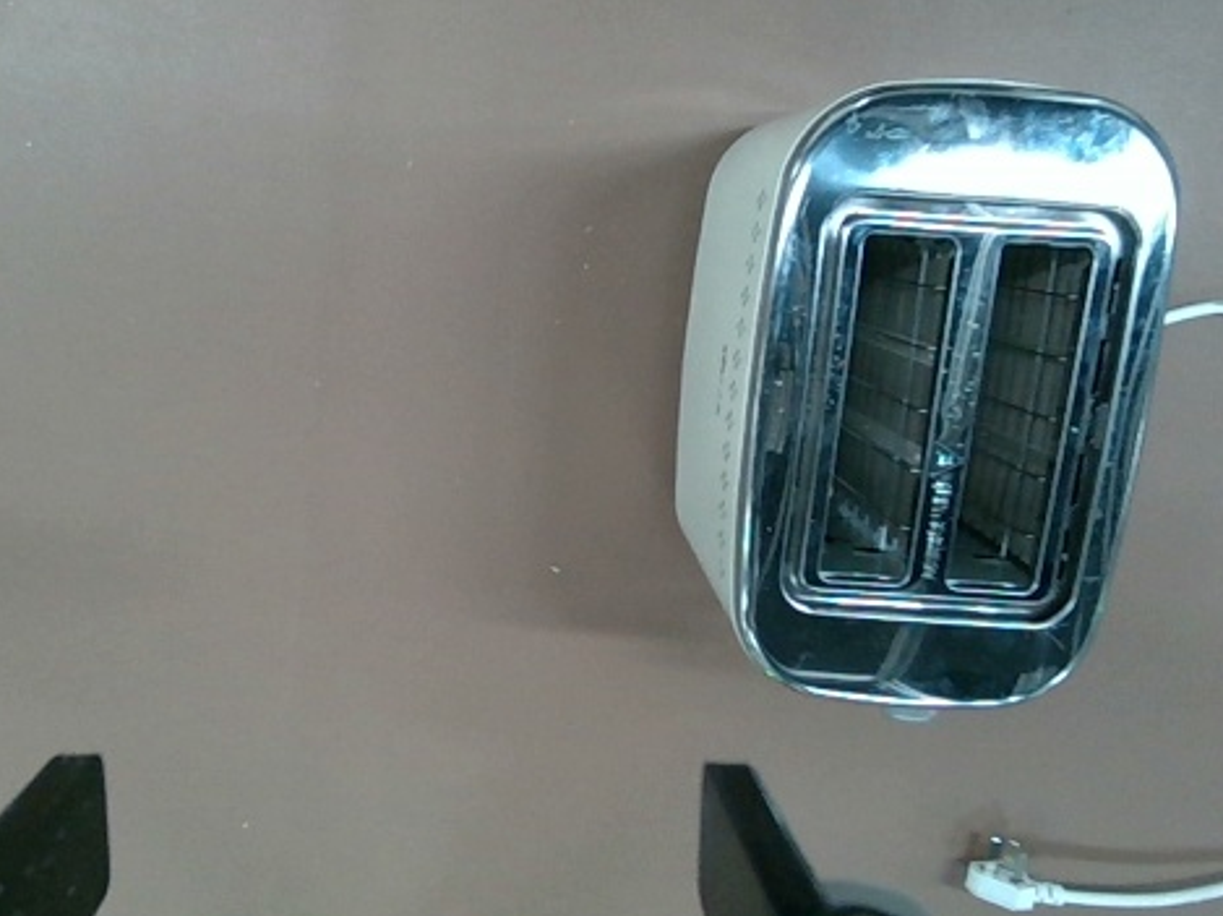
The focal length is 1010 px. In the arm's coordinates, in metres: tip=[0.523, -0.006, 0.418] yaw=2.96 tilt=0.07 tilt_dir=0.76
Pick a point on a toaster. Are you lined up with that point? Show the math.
Toaster: pixel (937, 257)
Where the gripper would land: (483, 394)
Offset right in the picture ~ 0.185 m
Offset up in the picture ~ 0.078 m
Picture right, in the arm's axes = (cos(yaw), sin(yaw)) = (cos(2.96), sin(2.96)) = (-0.984, 0.181)
Picture up, in the arm's axes = (-sin(yaw), cos(yaw)) = (-0.181, -0.984)
Move = offset right * picture right + offset up * picture up = 0.185 * (-0.984, 0.181) + 0.078 * (-0.181, -0.984) = (-0.196, -0.043) m
Goal = tip + move = (0.523, -0.006) + (-0.196, -0.043) = (0.327, -0.049) m
Length of the move = sqrt((-0.196)**2 + (-0.043)**2) = 0.201 m
Lined up (within 0.02 m)? 0.201 >= 0.02, so no
